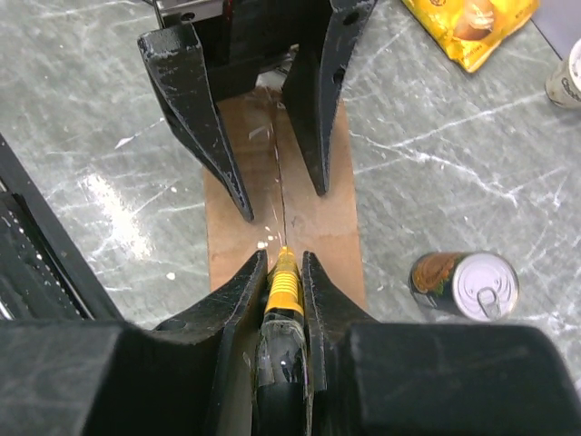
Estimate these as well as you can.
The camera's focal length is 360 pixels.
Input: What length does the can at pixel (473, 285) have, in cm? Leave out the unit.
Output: 11.9
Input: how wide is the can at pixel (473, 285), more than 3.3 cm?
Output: yes
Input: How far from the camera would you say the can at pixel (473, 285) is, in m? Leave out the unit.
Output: 0.365
